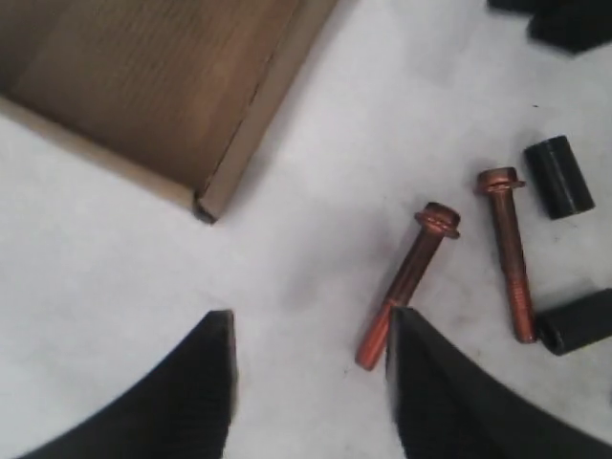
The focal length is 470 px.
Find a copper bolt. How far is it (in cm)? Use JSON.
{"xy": [438, 220], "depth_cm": 19.6}
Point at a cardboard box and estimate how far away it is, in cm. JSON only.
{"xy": [177, 85], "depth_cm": 21.4}
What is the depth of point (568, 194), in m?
0.20
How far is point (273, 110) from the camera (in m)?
0.20
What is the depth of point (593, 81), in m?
0.23
